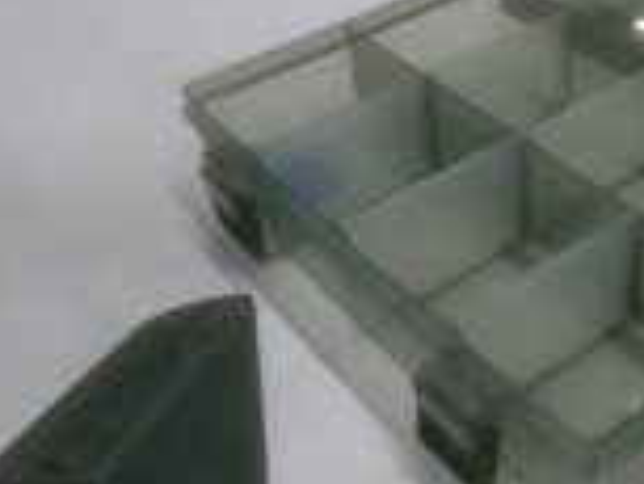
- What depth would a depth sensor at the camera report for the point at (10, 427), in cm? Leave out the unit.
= 27.3
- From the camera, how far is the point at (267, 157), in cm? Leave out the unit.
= 28.7
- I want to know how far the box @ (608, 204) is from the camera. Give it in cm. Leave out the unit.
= 24.4
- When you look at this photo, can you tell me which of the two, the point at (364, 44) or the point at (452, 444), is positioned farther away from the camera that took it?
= point at (364, 44)
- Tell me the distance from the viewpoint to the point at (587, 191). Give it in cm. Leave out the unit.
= 25.1
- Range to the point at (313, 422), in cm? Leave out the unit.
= 25.3
